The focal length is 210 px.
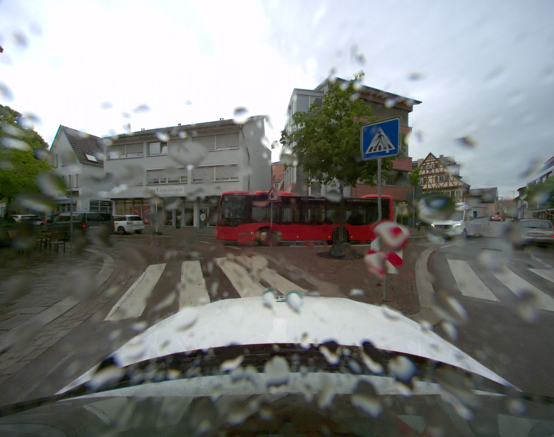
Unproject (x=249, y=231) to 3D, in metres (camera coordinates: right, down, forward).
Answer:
(-1.74, 0.76, 11.51)

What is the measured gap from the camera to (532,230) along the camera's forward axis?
11.2 metres

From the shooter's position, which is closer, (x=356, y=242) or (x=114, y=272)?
(x=356, y=242)

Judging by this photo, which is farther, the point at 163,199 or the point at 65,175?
the point at 65,175

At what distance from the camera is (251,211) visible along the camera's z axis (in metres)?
11.5

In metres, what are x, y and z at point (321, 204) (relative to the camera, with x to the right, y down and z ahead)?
(2.38, -0.71, 12.11)

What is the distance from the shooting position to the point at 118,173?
68.5ft

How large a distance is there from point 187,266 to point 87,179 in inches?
1008

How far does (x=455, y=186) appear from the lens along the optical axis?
35992mm

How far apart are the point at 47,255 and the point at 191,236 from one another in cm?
888

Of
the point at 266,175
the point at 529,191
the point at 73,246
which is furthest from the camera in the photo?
the point at 529,191

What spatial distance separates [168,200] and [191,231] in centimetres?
484

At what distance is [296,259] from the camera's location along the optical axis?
724cm

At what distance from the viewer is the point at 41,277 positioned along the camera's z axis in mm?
5118

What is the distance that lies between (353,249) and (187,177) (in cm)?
1857

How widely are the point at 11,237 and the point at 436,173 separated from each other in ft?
167

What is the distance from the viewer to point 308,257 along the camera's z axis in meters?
7.63

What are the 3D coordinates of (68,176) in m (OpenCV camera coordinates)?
(-24.27, -4.56, 23.68)

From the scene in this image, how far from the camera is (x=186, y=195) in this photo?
18691mm

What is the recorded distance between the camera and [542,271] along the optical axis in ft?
18.9

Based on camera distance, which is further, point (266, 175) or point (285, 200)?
point (266, 175)

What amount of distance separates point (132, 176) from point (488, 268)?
25.7 m

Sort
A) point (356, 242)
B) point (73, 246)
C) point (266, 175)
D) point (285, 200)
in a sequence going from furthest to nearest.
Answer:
point (266, 175)
point (73, 246)
point (285, 200)
point (356, 242)
